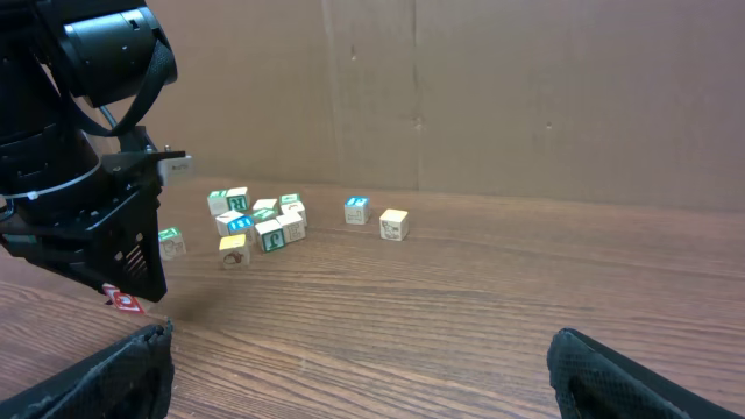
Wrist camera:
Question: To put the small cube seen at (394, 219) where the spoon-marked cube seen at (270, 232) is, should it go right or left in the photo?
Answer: left

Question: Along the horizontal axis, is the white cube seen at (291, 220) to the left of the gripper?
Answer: Yep.

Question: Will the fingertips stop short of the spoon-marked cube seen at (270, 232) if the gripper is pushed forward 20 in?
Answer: Nope.

